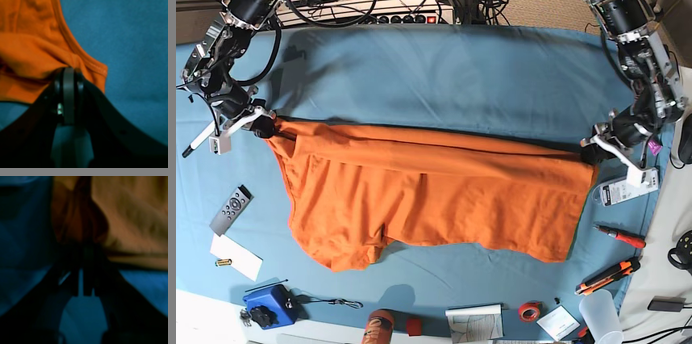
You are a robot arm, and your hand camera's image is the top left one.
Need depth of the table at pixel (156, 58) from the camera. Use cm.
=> 11.0 centimetres
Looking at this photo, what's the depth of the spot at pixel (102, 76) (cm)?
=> 12.0 centimetres
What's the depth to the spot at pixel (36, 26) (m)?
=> 0.130 metres
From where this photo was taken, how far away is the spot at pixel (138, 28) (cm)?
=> 11.4 centimetres
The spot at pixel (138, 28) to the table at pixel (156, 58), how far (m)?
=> 0.029 metres
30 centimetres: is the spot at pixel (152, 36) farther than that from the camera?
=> No
